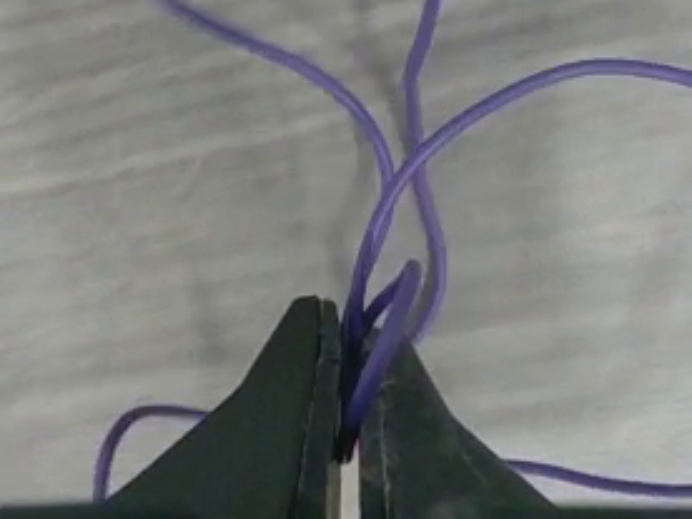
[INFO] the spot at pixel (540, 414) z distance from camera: 168 millimetres.
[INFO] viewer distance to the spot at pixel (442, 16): 144 millimetres.
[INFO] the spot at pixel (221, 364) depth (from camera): 169 millimetres.
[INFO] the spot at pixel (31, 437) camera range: 177 millimetres.
